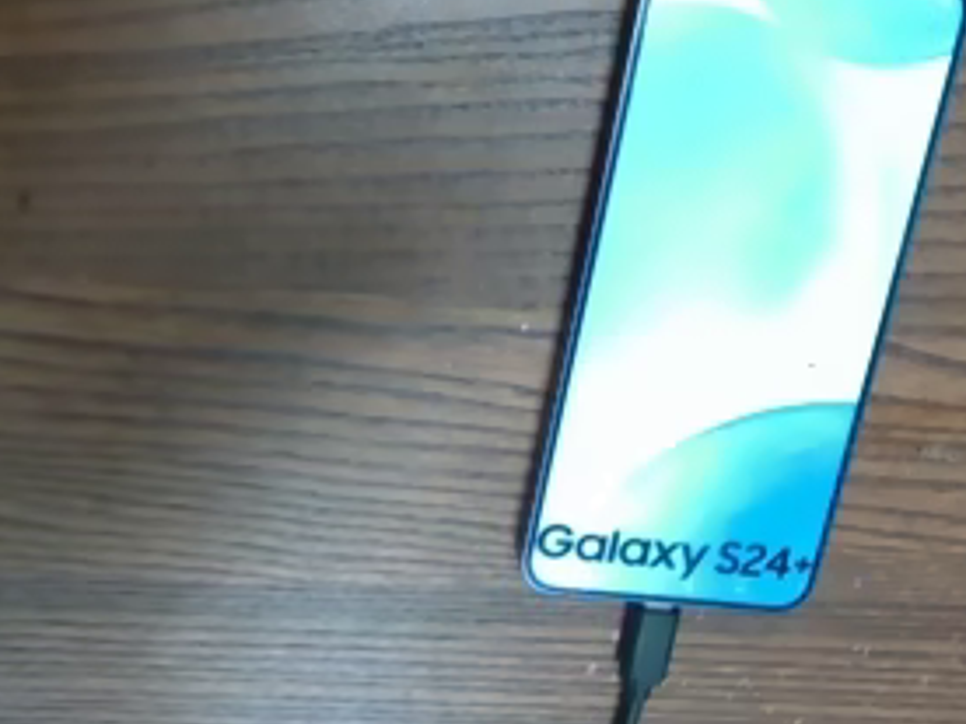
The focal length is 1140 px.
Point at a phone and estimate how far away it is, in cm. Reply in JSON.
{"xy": [792, 40], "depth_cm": 24.7}
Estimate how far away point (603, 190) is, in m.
0.25
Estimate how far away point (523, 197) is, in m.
0.26
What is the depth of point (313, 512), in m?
0.27
